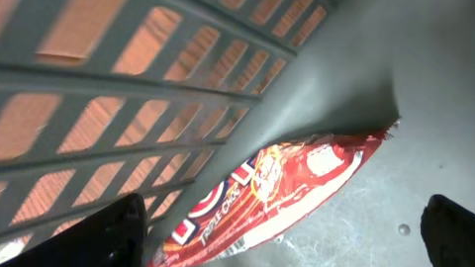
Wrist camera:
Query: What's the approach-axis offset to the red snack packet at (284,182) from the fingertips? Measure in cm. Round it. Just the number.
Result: 8
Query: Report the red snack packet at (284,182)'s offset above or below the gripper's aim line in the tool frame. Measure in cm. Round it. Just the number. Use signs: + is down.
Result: 5
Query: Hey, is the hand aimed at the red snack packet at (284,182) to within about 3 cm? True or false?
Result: false
